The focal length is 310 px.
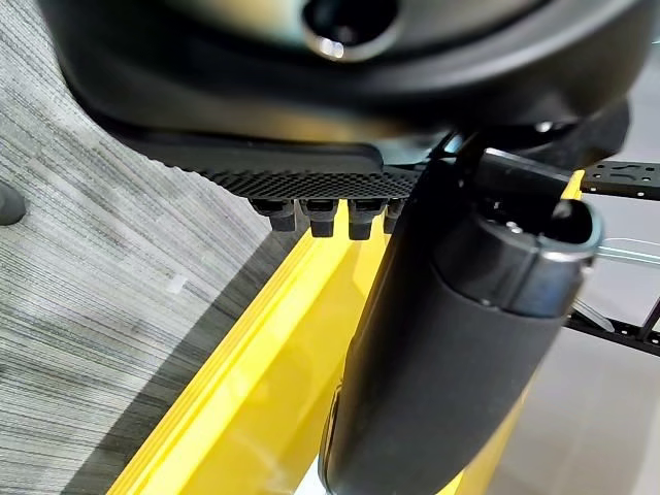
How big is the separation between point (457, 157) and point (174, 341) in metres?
0.777

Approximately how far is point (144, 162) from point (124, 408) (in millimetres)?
502

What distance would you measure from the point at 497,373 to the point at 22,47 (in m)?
0.679

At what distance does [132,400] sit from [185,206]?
42.2 cm

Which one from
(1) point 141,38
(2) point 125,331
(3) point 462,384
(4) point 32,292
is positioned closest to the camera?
(1) point 141,38

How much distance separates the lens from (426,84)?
0.151ft

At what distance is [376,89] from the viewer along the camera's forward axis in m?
0.048

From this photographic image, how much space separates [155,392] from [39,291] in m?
0.309

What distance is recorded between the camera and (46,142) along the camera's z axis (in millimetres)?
467

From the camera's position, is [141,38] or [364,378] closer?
[141,38]

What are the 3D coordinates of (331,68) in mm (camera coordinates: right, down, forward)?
(-2, -29, 46)

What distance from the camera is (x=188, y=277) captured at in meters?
0.679

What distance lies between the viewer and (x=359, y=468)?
0.087 meters

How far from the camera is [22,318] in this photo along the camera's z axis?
0.503 metres

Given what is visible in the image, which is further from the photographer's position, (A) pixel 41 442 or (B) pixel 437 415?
(A) pixel 41 442

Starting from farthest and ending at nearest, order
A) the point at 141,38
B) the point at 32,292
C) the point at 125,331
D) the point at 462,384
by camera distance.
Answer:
the point at 125,331, the point at 32,292, the point at 462,384, the point at 141,38

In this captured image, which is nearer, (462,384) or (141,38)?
(141,38)

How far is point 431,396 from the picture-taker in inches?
2.67

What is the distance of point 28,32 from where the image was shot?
41.6 cm

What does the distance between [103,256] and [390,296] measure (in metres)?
0.663

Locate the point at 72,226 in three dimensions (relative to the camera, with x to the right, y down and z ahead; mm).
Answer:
(-455, -63, 518)

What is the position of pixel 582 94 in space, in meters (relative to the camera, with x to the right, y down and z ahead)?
(0.034, -0.024, 0.044)

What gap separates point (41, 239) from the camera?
49.5 cm
